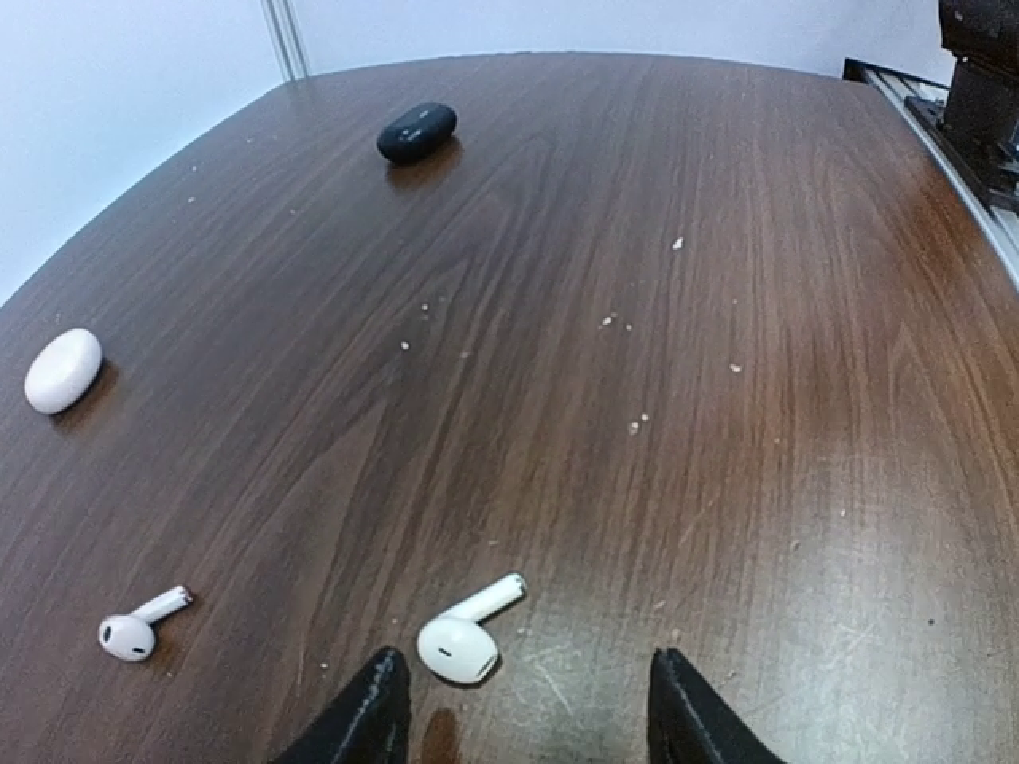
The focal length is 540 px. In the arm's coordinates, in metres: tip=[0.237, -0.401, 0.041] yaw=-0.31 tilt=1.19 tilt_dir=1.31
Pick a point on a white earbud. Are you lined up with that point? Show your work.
White earbud: pixel (457, 648)
Where the gripper would land if lowered straight down: (543, 700)
Gap right in the image ~ -0.018 m
Gap up in the image ~ 0.010 m
Image right, in the arm's axes = (cos(yaw), sin(yaw)) = (cos(-0.31), sin(-0.31)) = (0.952, -0.305)
Image up, in the arm's axes = (-sin(yaw), cos(yaw)) = (0.305, 0.952)
Move = gap right * image right + gap up * image up = -0.018 * (0.952, -0.305) + 0.010 * (0.305, 0.952) = (-0.014, 0.015) m
Target = tip + move = (0.237, -0.401) + (-0.014, 0.015) = (0.223, -0.386) m
Distance to move = sqrt((-0.014)**2 + 0.015**2) = 0.021 m
Lined up (within 0.02 m)? 0.021 >= 0.02, so no
